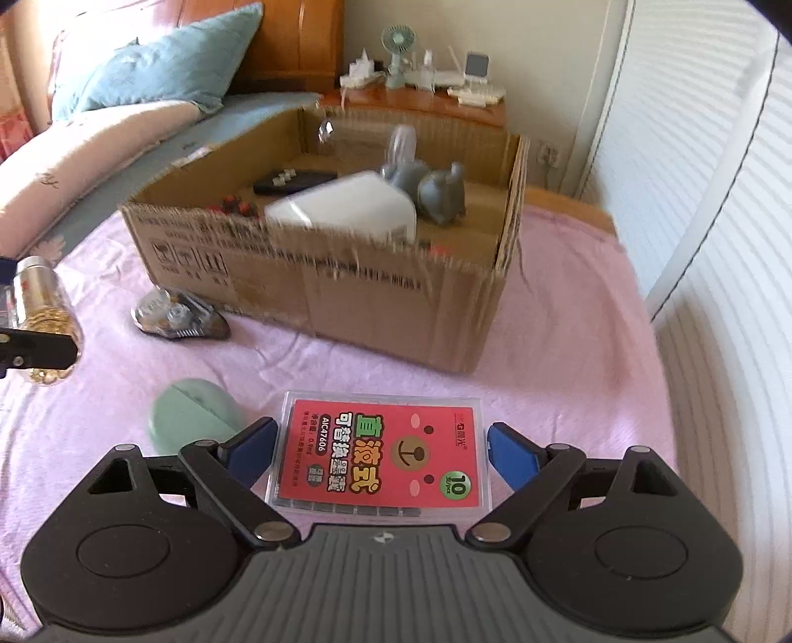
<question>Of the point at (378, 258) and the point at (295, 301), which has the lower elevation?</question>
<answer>The point at (295, 301) is lower.</answer>
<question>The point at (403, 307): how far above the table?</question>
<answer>It's 1.9 inches up.</answer>
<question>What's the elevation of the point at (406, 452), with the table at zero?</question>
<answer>Its height is 2.0 inches.</answer>
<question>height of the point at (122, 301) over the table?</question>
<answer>It's 0.0 inches up.</answer>
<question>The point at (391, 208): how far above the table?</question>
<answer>It's 2.2 inches up.</answer>
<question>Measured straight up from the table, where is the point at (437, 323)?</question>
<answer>It's 1.7 inches up.</answer>
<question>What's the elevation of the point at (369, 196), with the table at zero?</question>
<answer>It's 2.3 inches up.</answer>
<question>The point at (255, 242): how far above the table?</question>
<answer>It's 2.6 inches up.</answer>
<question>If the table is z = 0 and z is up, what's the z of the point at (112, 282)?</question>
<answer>Its height is 0.0 inches.</answer>
